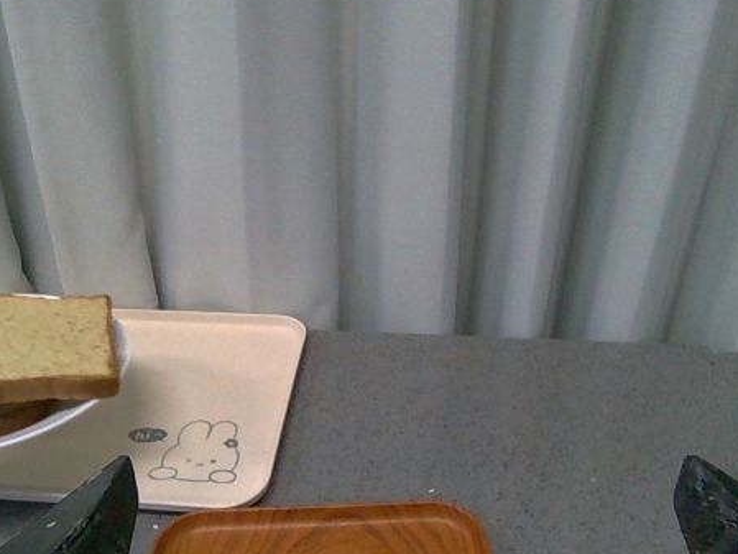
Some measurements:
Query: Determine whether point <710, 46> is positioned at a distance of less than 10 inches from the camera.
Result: No
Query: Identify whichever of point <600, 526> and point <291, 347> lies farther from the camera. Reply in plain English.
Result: Point <291, 347> is farther.
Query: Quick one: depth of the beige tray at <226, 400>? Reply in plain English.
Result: The beige tray at <226, 400> sits about 22.4 inches away.
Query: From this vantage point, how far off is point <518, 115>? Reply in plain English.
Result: The depth is 23.9 inches.
